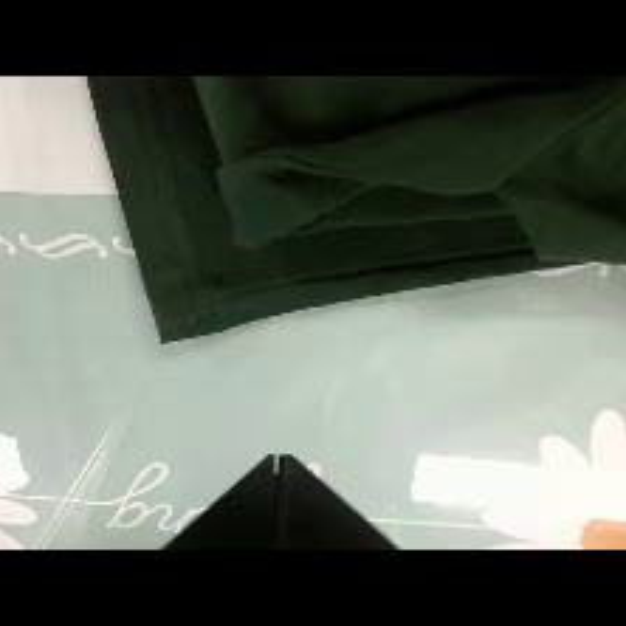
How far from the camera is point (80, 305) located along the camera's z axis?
0.26 metres

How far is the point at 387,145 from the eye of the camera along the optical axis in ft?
0.77

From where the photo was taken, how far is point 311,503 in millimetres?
153

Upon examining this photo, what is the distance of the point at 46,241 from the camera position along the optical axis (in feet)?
0.82

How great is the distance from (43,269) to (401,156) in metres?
0.14

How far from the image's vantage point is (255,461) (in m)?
0.29

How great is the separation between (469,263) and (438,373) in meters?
0.05

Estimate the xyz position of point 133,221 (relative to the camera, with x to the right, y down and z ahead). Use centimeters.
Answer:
(-6.8, -3.5, 24.5)

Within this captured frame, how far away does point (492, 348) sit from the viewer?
0.26m

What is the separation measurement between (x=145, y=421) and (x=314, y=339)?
0.09m

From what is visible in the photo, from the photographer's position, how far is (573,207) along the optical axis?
9.56 inches

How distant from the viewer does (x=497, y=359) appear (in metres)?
0.27

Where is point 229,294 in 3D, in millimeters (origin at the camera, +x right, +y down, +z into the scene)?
(-33, -7, 255)

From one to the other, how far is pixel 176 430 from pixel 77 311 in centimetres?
6.7

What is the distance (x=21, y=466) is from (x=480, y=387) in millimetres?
210

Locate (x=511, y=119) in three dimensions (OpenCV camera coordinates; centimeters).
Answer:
(6.8, -6.6, 23.1)

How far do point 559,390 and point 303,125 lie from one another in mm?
147

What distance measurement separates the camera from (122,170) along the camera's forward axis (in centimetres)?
23.8
